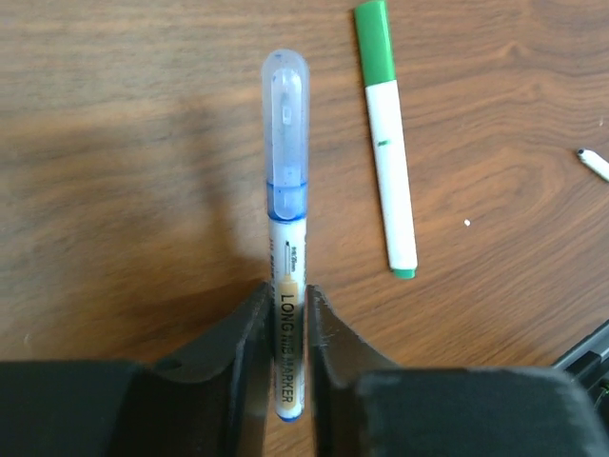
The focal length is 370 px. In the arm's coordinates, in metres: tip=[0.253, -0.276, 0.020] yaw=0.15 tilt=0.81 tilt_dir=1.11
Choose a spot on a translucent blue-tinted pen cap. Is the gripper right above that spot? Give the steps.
Translucent blue-tinted pen cap: at (284, 69)
Going straight down, the gripper lands at: (279, 286)
Offset right in the image ≈ -0.022 m
Offset up in the image ≈ 0.074 m
Image right, in the arm's axes = (cos(yaw), sin(yaw)) = (cos(0.15), sin(0.15)) = (0.989, 0.149)
Image up, in the arm's axes = (-sin(yaw), cos(yaw)) = (-0.149, 0.989)
Move = offset right × image right + offset up × image up = -0.022 × (0.989, 0.149) + 0.074 × (-0.149, 0.989) = (-0.033, 0.070) m
New position = tip + move = (0.253, -0.276) + (-0.033, 0.070) = (0.220, -0.206) m
Length of the move = √((-0.033)² + 0.070²) = 0.077 m
Lined up (within 0.02 m)? 0.077 ≥ 0.02, so no
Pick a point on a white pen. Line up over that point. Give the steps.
White pen: at (591, 159)
Going straight down, the gripper lands at: (279, 286)
Offset right in the image ≈ 0.255 m
Offset up in the image ≈ 0.053 m
Image right, in the arm's axes = (cos(yaw), sin(yaw)) = (cos(0.15), sin(0.15)) = (0.989, 0.149)
Image up, in the arm's axes = (-sin(yaw), cos(yaw)) = (-0.149, 0.989)
Move = offset right × image right + offset up × image up = 0.255 × (0.989, 0.149) + 0.053 × (-0.149, 0.989) = (0.244, 0.090) m
New position = tip + move = (0.253, -0.276) + (0.244, 0.090) = (0.497, -0.186) m
Length of the move = √(0.244² + 0.090²) = 0.260 m
Lined up before moving (within 0.02 m)? 0.260 ≥ 0.02, so no
